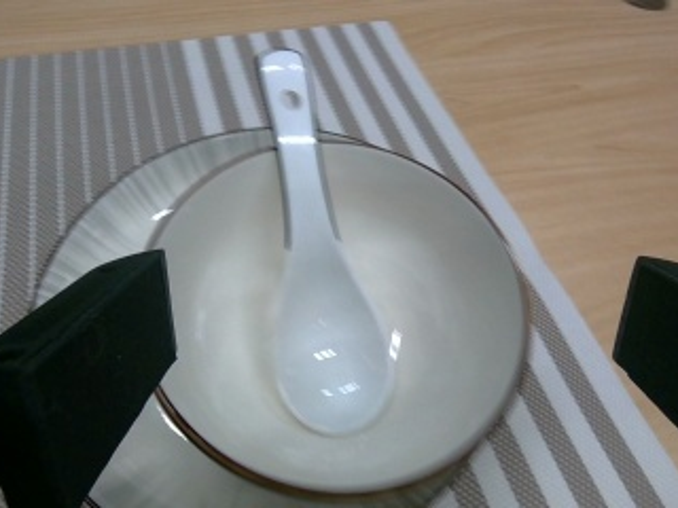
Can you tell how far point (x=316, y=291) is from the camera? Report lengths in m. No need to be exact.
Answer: 0.17 m.
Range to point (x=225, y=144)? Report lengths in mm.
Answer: 222 mm.
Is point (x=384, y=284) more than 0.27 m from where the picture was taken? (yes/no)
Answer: No.
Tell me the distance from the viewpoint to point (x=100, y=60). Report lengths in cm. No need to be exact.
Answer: 30 cm.
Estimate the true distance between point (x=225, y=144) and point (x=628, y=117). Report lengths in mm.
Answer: 271 mm.
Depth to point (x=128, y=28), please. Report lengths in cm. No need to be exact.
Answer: 32 cm.
